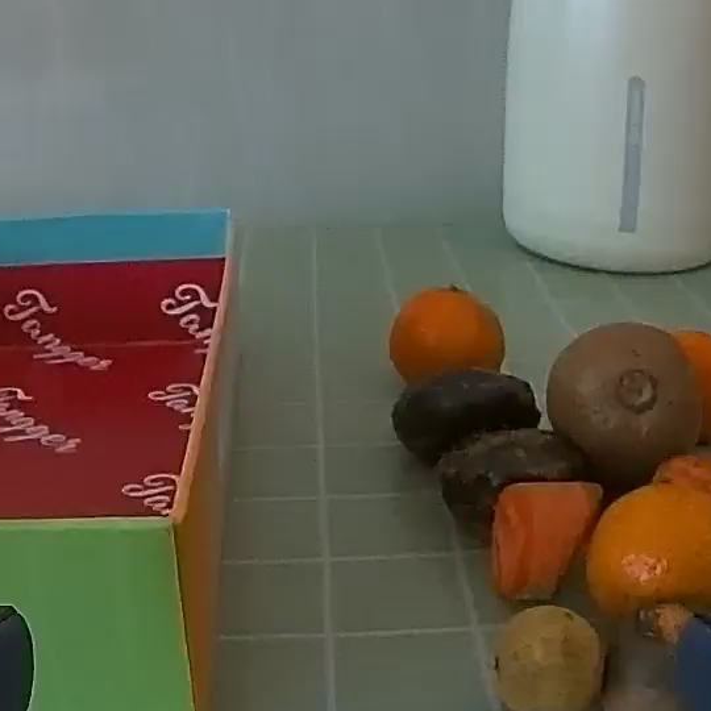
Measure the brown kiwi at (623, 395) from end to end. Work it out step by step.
Real size ~ 4.4 cm
Edge pixels: (576, 338), (673, 454)
Size in the image = sqrt((673 - 576)**2 + (454 - 338)**2) = 151 px
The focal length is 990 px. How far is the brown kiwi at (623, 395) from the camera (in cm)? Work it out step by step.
Distance from the camera = focal length * real size / size in the image = 990 * 4.4 / 151 = 28.8 cm
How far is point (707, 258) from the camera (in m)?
0.500
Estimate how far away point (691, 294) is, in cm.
46.6
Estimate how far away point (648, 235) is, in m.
0.479
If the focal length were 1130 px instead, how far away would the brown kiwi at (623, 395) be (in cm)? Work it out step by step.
Distance from the camera = focal length * real size / size in the image = 1130 * 4.4 / 151 = 32.9 cm
